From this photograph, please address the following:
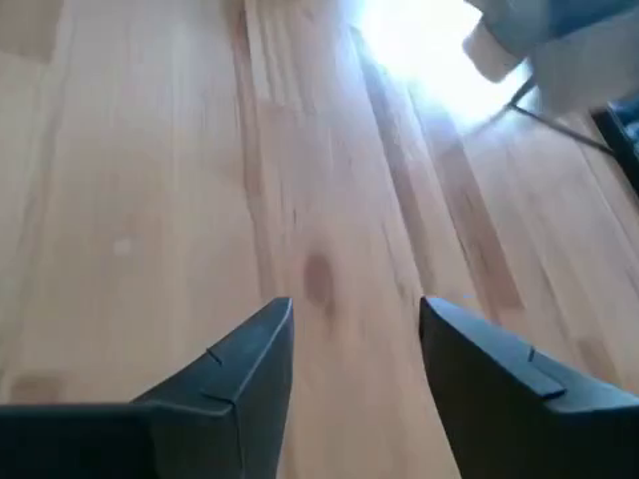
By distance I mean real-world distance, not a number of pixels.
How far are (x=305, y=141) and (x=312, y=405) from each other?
0.139 metres

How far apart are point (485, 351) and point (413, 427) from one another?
12.8 centimetres

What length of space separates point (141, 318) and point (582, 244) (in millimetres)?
358

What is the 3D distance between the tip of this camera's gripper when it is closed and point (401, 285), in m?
0.119

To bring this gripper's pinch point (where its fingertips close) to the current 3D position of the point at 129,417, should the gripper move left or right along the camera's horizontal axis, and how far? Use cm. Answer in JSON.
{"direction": "left", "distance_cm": 2.7}

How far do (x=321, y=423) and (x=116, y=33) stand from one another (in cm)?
19.9

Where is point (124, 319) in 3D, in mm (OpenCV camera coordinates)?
(-66, 27, 145)

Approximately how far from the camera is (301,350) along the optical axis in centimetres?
17.5

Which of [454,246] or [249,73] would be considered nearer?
[249,73]

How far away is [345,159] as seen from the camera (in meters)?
0.250

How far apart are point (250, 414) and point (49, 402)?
0.093 metres

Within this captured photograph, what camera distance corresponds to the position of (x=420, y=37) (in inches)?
15.51

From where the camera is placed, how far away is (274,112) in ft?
0.781

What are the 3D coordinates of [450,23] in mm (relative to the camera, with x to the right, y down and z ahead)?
(140, -230, 457)

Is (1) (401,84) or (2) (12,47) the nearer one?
(2) (12,47)

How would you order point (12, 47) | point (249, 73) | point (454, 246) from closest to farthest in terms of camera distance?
1. point (12, 47)
2. point (249, 73)
3. point (454, 246)

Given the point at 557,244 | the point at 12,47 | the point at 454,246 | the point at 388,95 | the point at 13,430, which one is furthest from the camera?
the point at 557,244

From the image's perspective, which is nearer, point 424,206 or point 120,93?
point 120,93

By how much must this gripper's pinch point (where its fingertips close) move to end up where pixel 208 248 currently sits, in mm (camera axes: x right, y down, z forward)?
(-57, -16, 67)

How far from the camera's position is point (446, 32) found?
1.433ft

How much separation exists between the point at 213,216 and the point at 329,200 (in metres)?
0.066

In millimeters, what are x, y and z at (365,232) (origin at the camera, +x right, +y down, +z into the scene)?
(24, -4, 230)

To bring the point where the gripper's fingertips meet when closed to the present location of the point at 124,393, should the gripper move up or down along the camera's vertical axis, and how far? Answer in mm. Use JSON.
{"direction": "down", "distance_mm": 29}

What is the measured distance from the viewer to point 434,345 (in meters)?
0.094

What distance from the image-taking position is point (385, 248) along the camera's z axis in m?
0.231

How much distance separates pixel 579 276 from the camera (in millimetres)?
333

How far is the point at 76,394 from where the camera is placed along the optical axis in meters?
0.128
